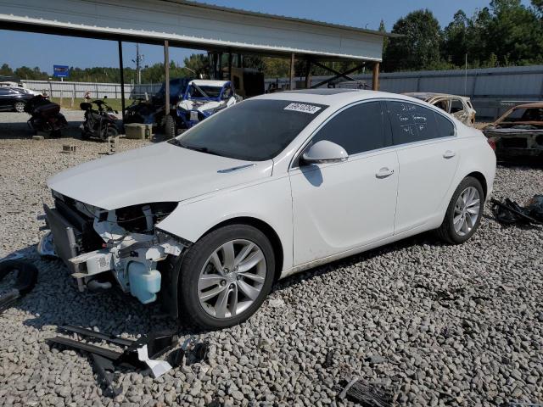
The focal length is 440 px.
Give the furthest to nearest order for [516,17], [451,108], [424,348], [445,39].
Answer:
[445,39]
[516,17]
[451,108]
[424,348]

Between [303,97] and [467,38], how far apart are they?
60.6 meters

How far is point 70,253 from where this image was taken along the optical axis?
294 cm

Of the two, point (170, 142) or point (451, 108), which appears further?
point (451, 108)

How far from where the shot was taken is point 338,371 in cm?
275

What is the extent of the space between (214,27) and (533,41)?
43635mm

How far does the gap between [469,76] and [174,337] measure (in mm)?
28160

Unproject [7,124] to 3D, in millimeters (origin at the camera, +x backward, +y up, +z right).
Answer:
(-18562, 3333, -11104)

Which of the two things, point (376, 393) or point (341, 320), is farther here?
point (341, 320)

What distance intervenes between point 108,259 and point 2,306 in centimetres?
113

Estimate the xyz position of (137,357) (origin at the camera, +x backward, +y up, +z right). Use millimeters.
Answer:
(-2727, -950, -830)

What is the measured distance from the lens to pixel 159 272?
2857 millimetres

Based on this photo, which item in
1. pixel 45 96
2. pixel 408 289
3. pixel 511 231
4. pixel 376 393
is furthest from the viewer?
pixel 45 96

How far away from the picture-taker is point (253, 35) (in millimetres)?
15672

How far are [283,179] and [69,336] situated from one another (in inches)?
73.4

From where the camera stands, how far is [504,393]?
260 cm

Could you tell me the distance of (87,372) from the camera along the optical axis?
2.70 m

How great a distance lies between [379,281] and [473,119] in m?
11.7

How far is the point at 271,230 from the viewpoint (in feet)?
10.6

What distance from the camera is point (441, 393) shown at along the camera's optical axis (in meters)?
2.59

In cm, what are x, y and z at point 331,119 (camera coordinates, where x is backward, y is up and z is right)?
(-367, 69, 50)

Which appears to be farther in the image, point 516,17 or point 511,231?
point 516,17

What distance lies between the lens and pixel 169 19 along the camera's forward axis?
13.8m
